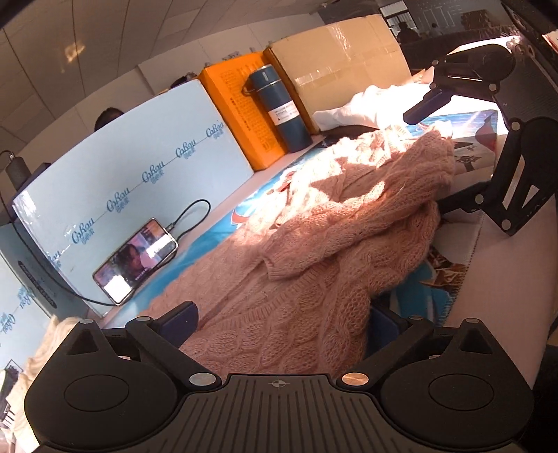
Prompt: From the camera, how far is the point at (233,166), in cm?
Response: About 57.7 cm.

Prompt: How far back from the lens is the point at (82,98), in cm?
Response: About 255.0 cm.

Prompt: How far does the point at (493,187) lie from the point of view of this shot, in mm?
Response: About 132 mm.

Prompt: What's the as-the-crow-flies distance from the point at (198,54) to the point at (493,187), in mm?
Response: About 4672 mm.

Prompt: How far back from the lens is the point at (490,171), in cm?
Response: About 19.0 cm.

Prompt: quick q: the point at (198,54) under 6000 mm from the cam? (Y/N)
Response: Y.

